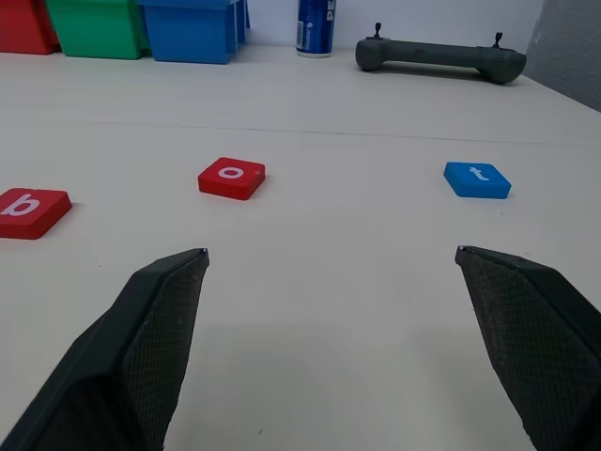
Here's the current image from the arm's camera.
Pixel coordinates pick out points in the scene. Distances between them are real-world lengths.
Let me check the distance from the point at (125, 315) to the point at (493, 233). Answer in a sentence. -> A straight line from the point at (125, 315) to the point at (493, 233) would be 18.8 cm long.
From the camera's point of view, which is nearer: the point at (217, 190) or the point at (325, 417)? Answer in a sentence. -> In this photo, of the point at (217, 190) and the point at (325, 417), the one closer to the camera is the point at (325, 417).
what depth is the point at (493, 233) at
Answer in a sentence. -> Judging by eye, the point at (493, 233) is 19.5 cm from the camera.
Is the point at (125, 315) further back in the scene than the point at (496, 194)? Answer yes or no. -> no
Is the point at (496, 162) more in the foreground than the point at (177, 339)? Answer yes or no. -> no
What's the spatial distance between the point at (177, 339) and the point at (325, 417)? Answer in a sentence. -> As the crow flies, the point at (177, 339) to the point at (325, 417) is 5.5 cm.
